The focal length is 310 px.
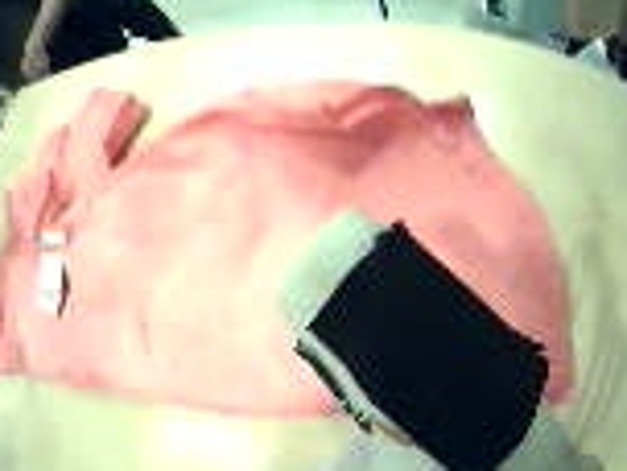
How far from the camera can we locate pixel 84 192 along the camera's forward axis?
261 mm

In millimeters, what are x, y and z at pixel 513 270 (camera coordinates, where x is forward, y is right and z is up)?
(175, 121, -17)

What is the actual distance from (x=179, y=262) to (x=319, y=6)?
1.489m

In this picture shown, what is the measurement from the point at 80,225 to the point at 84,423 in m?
0.202

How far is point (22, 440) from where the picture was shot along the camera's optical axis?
23.0cm

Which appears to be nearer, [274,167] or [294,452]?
[294,452]

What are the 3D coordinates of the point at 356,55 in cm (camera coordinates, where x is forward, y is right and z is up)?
(24.3, 4.0, 14.6)

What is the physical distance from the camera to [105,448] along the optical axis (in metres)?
0.203

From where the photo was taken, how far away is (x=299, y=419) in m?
0.180

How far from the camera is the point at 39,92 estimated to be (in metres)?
0.417

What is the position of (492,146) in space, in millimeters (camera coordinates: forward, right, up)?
(198, 121, 61)

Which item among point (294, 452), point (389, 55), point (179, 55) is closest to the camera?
point (294, 452)

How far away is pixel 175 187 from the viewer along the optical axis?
9.63 inches

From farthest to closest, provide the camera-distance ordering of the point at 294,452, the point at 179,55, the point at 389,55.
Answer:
1. the point at 179,55
2. the point at 389,55
3. the point at 294,452

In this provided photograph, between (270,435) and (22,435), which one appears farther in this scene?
(22,435)

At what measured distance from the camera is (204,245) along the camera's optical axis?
0.229 meters

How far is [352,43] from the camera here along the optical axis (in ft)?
0.812

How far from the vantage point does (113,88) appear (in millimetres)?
330

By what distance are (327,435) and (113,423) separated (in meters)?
0.197

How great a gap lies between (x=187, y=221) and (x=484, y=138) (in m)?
0.226

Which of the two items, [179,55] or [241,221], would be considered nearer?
[241,221]

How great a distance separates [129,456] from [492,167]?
361mm

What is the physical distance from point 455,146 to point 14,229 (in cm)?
45.6
